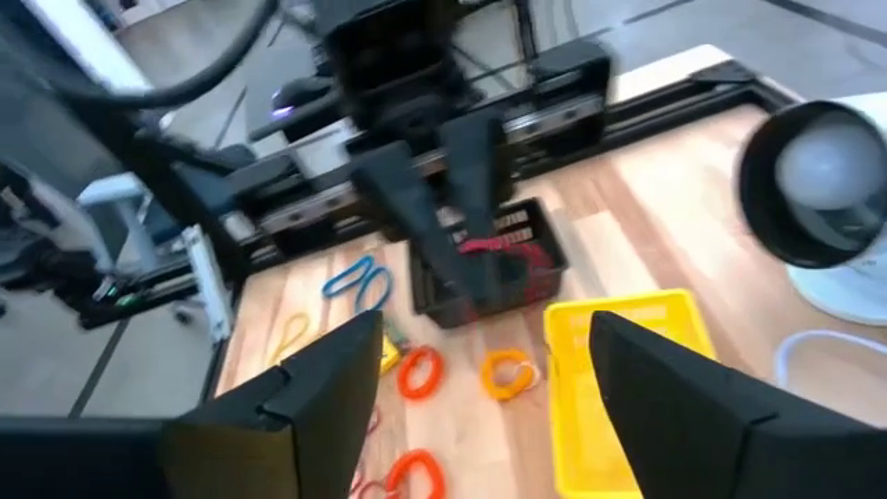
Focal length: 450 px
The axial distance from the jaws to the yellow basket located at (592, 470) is 162 mm.
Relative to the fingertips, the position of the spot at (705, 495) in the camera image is lower.
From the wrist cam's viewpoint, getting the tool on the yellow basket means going down.
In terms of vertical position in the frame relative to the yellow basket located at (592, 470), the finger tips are further up.
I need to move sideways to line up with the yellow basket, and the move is 102 mm to the right.
